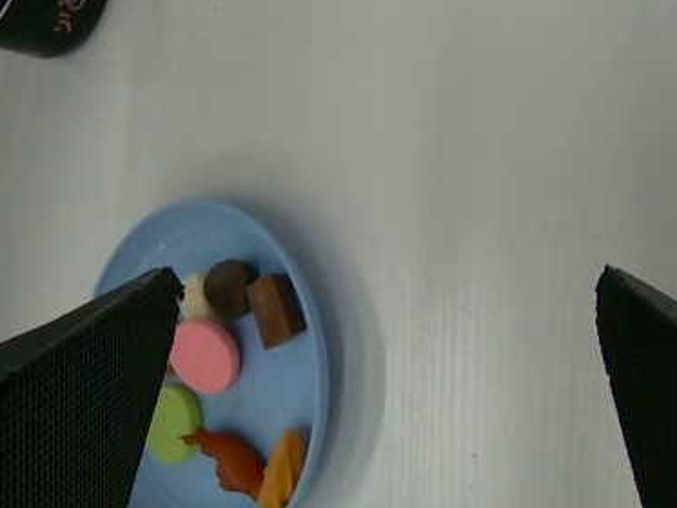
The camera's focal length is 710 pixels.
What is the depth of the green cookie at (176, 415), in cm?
41.5
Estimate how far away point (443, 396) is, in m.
0.328
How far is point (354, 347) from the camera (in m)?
0.360
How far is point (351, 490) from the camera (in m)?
0.350
